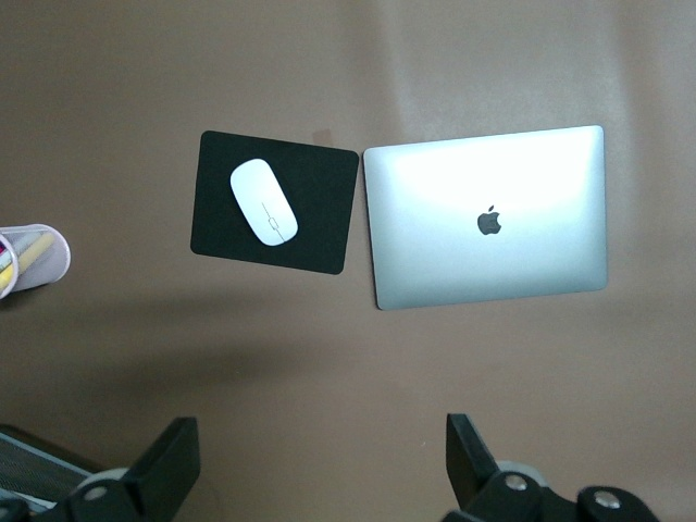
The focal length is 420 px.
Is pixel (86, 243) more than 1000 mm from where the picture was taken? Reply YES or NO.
NO.

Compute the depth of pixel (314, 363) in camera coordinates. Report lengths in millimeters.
Approx. 576 mm.

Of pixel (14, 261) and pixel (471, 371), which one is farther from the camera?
Pixel (471, 371).

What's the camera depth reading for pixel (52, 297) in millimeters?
Approx. 572 mm.

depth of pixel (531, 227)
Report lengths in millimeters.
Approx. 541 mm.

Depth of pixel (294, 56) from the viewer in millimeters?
Approx. 523 mm.

